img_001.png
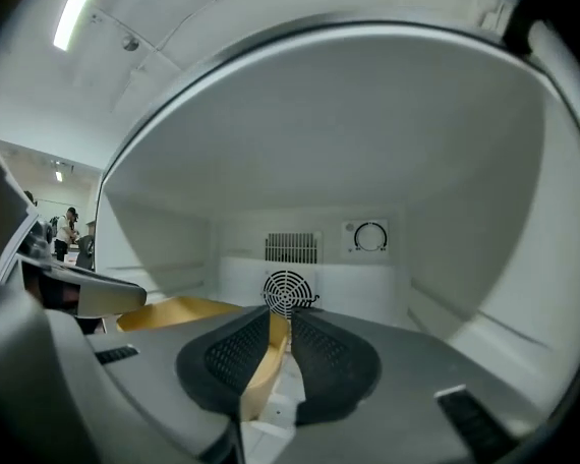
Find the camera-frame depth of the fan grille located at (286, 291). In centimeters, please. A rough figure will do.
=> 23 centimeters.
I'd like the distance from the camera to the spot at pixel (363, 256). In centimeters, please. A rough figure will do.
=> 20 centimeters.
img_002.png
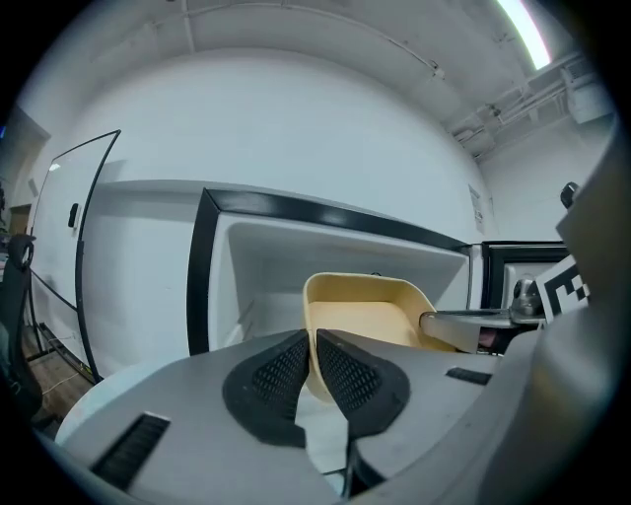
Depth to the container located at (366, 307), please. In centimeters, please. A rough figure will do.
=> 16 centimeters.
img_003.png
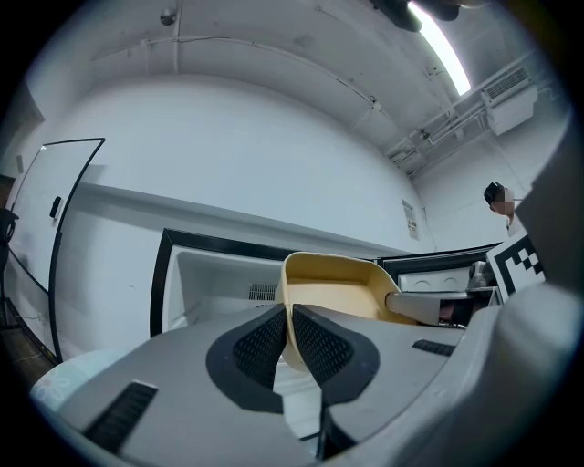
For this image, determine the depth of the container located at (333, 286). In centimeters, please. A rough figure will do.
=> 16 centimeters.
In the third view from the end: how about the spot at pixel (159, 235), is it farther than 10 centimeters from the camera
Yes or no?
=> Yes.
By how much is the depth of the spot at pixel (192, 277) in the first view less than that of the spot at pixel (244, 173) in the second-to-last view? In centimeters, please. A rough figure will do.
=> 30 centimeters.
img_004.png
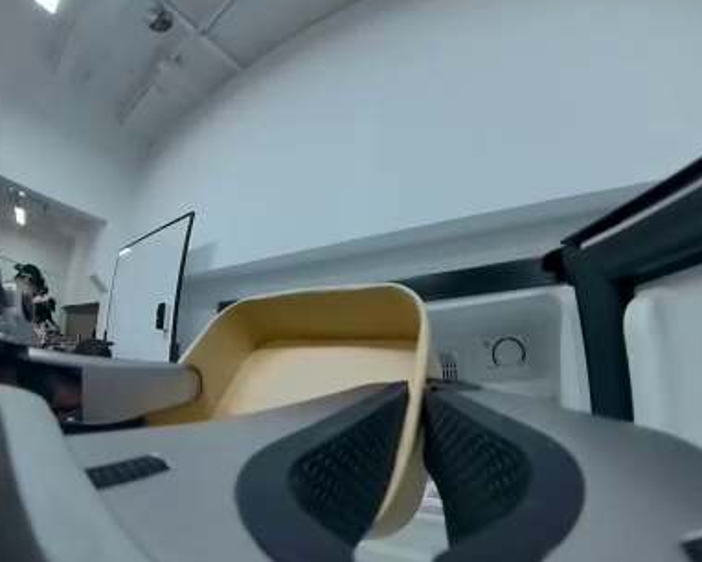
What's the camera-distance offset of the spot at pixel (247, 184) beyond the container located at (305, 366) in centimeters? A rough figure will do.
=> 108 centimeters.
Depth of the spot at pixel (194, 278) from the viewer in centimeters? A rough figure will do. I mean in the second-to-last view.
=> 23 centimeters.
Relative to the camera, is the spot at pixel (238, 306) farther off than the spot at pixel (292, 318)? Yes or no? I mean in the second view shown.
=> No.
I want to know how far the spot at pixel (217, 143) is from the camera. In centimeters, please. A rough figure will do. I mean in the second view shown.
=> 52 centimeters.
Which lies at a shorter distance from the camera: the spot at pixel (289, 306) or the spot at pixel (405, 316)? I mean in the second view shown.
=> The spot at pixel (405, 316).
